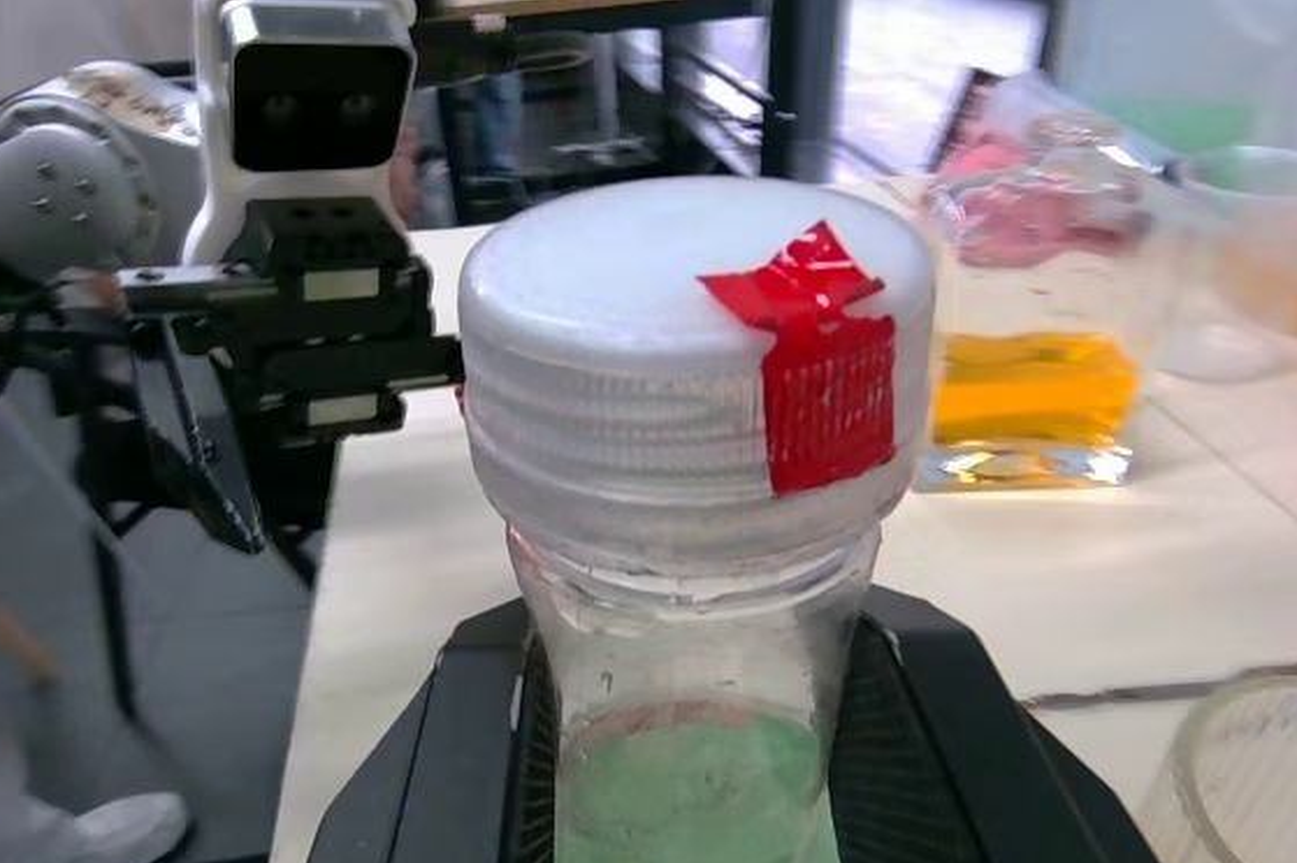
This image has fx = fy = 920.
**Question:** If the photo were rotated 180 degrees, would the white cap at (x=611, y=379) be to the left or right of the liquid at (x=1029, y=404)?
**Answer:** right

**Question:** If a sensor reports each object's distance from the lens in meters, which reading would be lower, the white cap at (x=611, y=379) or the liquid at (x=1029, y=404)?
**Answer:** the white cap

**Question:** If the white cap at (x=611, y=379) is tapped gently on its left side as the camera sees it, so it shifts a bit, are the liquid at (x=1029, y=404) and the white cap at (x=611, y=379) closer together or further apart afterwards?
**Answer:** closer together

